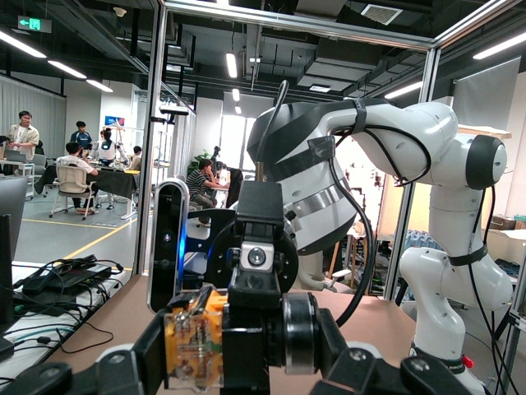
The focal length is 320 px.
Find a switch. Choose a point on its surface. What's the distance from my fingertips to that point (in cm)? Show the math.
Where the fingertips would meet: at (245, 321), depth ~ 16.4 cm
Switch: at (193, 341), depth ~ 13.3 cm
Ahead = object depth - fingertip depth = 13.3 - 16.4 = -3.1 cm
Right of the fingertips ~ -2.0 cm
Down from the fingertips ~ -0.3 cm
Distance = sqrt(ahead**2 + right**2 + down**2) = sqrt((-3.1)**2 + (-2.0)**2 + (-0.3)**2) = 3.7 cm
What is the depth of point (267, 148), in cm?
43.0
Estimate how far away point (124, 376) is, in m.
0.101
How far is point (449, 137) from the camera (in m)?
0.566
